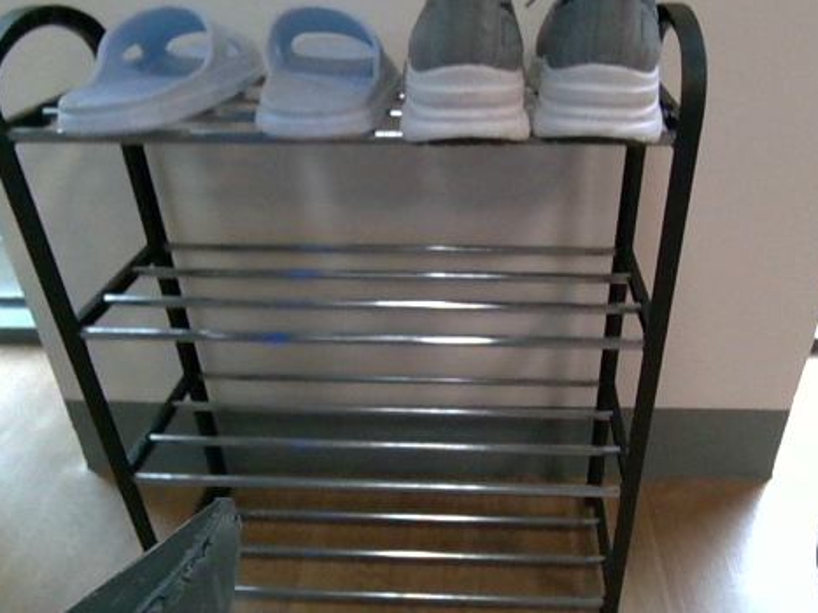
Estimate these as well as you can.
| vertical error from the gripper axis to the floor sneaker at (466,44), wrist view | 27 millimetres up |
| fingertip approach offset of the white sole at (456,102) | 413 millimetres |
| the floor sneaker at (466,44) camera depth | 449 millimetres |
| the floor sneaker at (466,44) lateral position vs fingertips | 14 millimetres left |
